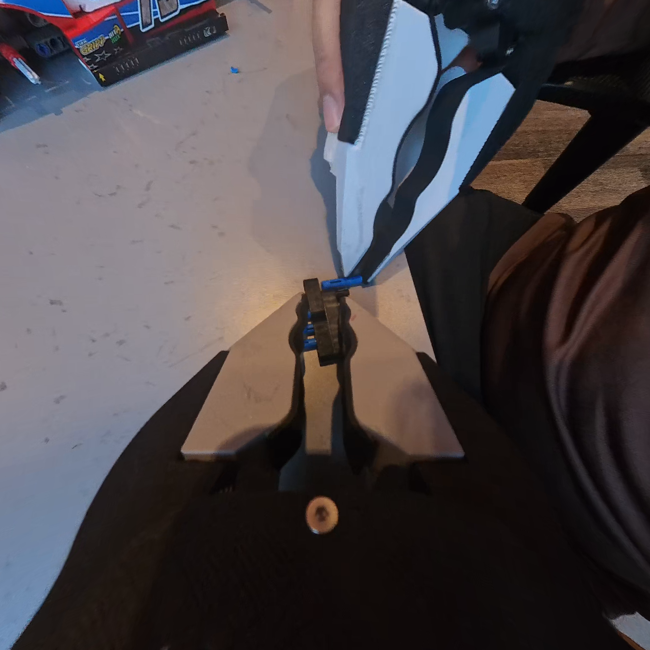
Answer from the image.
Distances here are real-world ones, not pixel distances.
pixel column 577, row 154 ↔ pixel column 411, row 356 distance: 43.0 centimeters
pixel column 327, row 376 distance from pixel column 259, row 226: 9.7 centimeters
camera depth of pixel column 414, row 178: 13.3 centimeters
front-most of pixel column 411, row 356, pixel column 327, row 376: pixel column 411, row 356
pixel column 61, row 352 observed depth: 13.2 centimeters
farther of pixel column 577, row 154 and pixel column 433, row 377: pixel column 577, row 154
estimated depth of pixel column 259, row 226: 16.3 centimeters
